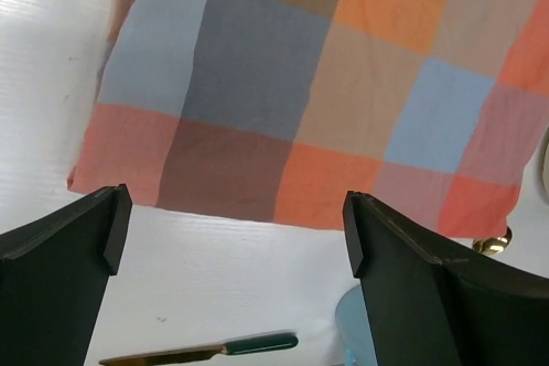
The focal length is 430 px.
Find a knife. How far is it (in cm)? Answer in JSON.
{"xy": [202, 352], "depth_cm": 41.1}
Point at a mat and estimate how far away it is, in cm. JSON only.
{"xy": [340, 60], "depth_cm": 35.2}
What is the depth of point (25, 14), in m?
0.262
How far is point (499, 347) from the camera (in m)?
0.060
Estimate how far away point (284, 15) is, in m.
0.321
